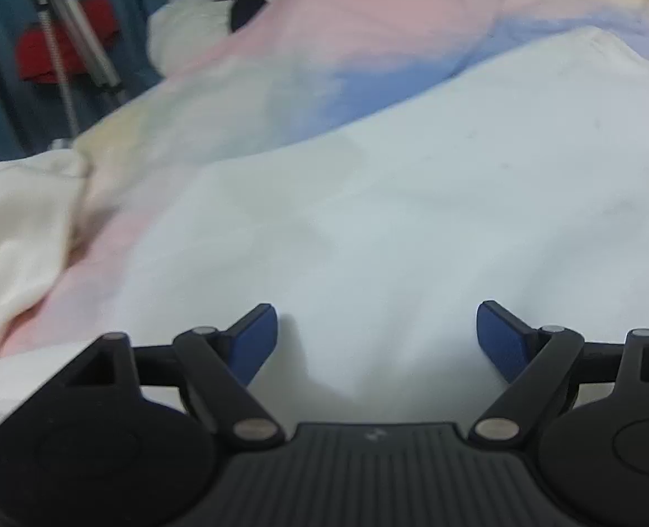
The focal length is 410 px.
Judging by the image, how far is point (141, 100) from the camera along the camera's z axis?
1.611ft

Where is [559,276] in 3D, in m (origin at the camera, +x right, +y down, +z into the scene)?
(0.105, 0.008, 0.165)

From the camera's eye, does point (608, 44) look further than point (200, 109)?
No

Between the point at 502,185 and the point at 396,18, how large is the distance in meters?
0.249

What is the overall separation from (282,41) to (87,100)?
1292 millimetres

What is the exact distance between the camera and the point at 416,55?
311 millimetres

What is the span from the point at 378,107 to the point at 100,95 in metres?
1.438

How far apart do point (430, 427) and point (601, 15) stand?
0.435 metres

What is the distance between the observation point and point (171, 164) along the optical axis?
0.363 metres

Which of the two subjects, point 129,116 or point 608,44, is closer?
point 608,44

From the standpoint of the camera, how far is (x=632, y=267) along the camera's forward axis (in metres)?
0.152

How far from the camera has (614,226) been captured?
0.551 feet

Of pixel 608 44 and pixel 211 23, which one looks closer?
pixel 608 44

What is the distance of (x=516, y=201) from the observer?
0.199 meters

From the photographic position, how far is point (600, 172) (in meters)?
0.189

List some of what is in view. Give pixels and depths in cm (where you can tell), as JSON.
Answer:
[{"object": "white garment", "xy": [454, 201]}, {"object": "tripod", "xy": [59, 13], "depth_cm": 93.8}]

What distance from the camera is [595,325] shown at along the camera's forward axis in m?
0.144

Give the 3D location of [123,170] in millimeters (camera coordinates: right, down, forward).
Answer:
(-225, -95, 409)
